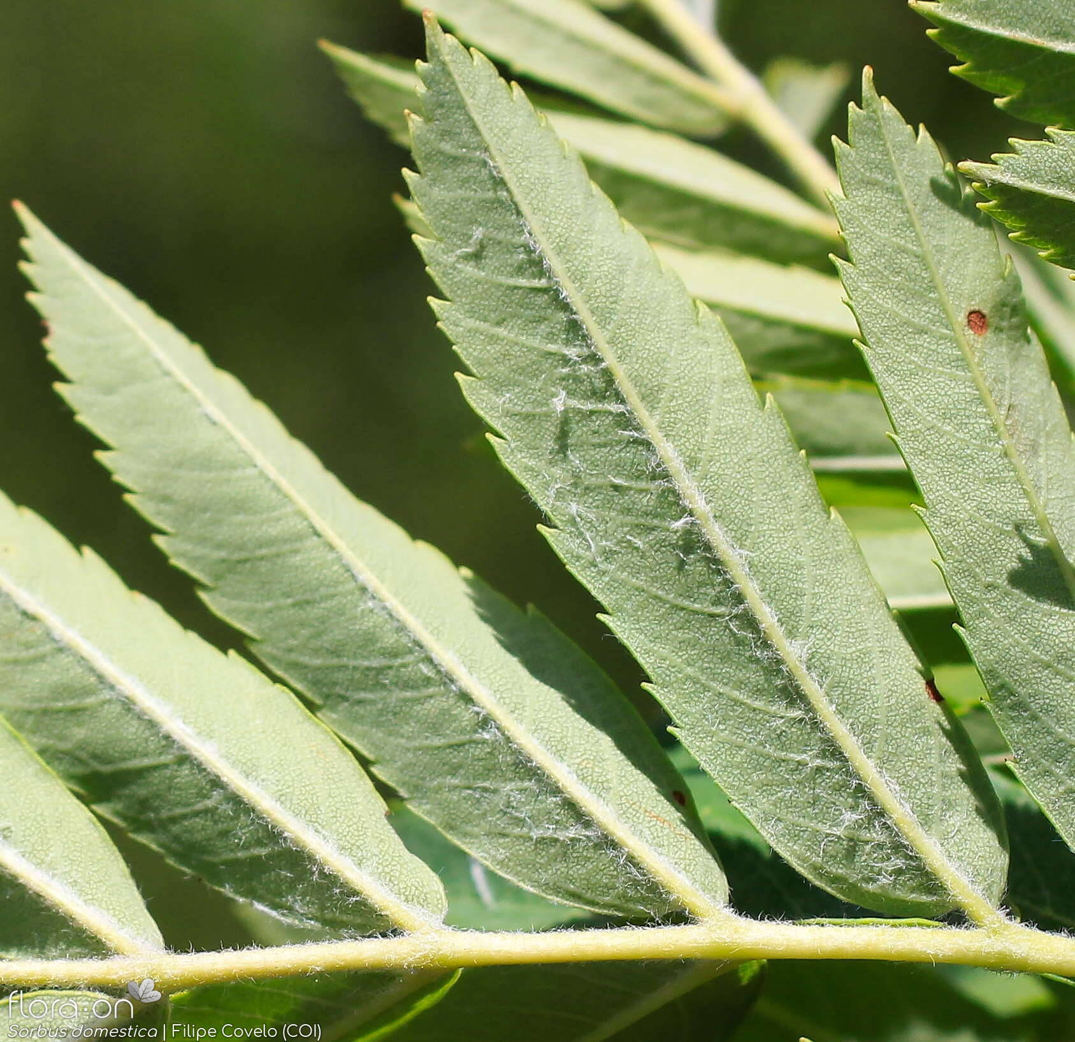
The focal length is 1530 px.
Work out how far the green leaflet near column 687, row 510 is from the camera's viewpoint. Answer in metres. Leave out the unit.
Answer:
0.074
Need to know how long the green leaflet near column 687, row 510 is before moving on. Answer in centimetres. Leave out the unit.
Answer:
4.9
